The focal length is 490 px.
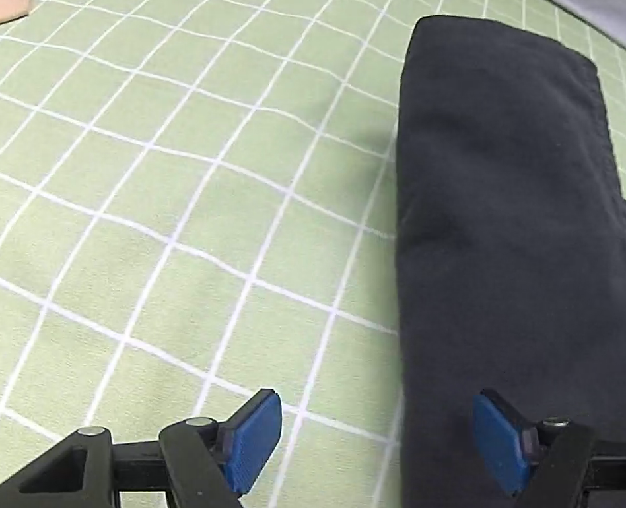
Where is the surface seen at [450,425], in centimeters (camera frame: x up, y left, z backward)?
(-5.8, -4.6, -15.5)

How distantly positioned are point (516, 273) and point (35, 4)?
0.350 metres

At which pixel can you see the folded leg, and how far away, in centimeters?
(511, 213), 18.2 centimeters

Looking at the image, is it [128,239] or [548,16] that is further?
[548,16]

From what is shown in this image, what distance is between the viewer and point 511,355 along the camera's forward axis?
16.4 centimetres

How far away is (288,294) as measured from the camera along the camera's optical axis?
0.212 metres

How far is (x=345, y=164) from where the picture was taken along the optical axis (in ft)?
0.829

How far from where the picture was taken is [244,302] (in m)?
0.207

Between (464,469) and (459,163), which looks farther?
(459,163)

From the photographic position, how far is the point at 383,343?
0.210 metres

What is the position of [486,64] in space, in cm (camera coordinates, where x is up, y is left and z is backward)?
(8.7, -7.6, -20.2)

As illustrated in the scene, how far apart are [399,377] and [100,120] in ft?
0.649

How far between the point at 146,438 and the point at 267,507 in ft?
0.173

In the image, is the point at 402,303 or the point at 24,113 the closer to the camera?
the point at 402,303

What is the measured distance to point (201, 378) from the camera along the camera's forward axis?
7.40 inches

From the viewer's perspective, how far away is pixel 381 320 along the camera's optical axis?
0.214 meters

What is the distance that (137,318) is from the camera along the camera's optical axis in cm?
19.3

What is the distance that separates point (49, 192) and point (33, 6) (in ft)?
0.578
